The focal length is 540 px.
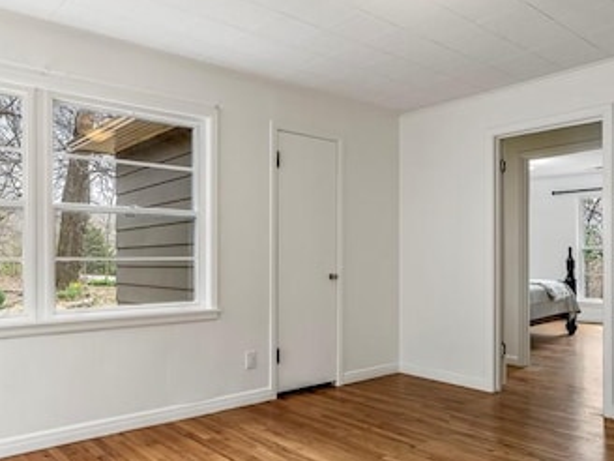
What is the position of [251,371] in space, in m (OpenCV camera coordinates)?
(-0.41, 1.05, 3.99)

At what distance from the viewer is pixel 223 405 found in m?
3.80

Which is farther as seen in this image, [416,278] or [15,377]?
[416,278]

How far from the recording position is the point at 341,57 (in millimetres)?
3607

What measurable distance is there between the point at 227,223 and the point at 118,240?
2.47ft

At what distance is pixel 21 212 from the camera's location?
3116 millimetres

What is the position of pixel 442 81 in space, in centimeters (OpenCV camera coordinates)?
(103, -112, 408)

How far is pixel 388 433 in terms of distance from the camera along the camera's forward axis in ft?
10.9

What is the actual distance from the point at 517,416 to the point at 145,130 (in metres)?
3.19

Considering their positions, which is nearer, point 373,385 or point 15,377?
point 15,377

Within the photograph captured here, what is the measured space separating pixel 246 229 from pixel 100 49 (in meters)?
1.50

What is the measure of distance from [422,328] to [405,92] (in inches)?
81.4

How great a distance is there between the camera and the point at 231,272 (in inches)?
153

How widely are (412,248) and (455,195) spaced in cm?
66

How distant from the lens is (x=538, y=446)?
10.1ft

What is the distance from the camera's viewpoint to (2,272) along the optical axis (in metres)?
3.06

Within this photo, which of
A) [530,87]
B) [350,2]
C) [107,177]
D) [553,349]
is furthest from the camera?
[553,349]

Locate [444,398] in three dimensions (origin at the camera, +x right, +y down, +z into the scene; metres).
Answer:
(1.06, 1.29, 4.11)

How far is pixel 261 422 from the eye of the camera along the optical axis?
3550 millimetres

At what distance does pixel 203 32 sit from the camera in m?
3.24

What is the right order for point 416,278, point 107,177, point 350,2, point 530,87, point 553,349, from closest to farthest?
point 350,2 < point 107,177 < point 530,87 < point 416,278 < point 553,349

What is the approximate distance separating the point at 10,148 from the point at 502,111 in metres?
3.46

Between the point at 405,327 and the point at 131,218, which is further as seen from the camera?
the point at 405,327
